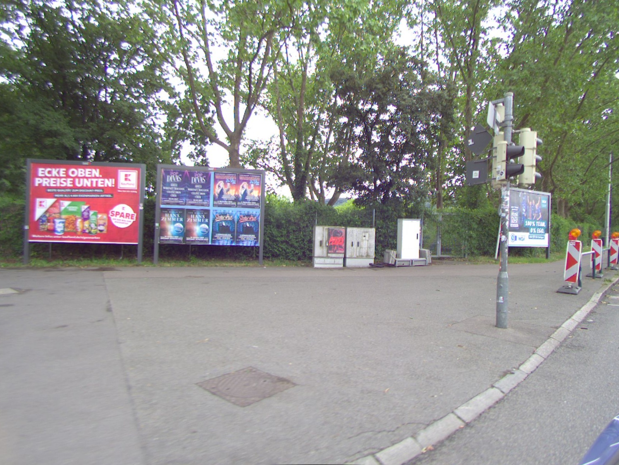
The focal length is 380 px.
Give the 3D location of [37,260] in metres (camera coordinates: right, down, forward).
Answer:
(-9.64, 0.95, 13.85)

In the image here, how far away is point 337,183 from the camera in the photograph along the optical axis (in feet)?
54.8

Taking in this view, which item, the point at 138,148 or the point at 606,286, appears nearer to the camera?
the point at 606,286

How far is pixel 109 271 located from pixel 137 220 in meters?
2.49

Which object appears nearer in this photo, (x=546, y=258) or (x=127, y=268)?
(x=127, y=268)

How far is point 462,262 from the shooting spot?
53.6 feet

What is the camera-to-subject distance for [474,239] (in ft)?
60.9

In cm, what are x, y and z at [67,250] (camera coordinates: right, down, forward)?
(-909, 67, 1469)

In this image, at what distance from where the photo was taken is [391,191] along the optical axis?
17.2 metres

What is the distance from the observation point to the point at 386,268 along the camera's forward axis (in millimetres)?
13633

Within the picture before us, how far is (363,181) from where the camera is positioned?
15839mm

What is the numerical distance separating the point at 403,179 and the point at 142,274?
10.3 m

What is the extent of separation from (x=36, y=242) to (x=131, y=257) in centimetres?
337

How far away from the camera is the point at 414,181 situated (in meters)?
15.7

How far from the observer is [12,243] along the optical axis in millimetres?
14323

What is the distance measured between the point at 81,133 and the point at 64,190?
1144 centimetres

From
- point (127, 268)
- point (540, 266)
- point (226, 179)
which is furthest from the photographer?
point (540, 266)

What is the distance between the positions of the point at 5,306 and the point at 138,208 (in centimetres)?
737

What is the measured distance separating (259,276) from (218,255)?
4.99m

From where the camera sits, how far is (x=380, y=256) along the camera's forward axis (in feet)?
53.2

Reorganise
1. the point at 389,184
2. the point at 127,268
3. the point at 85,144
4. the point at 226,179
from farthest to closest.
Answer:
the point at 85,144
the point at 389,184
the point at 226,179
the point at 127,268

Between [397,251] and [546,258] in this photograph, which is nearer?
[397,251]

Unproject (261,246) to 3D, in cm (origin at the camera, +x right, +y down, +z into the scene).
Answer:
(-177, 48, 1423)
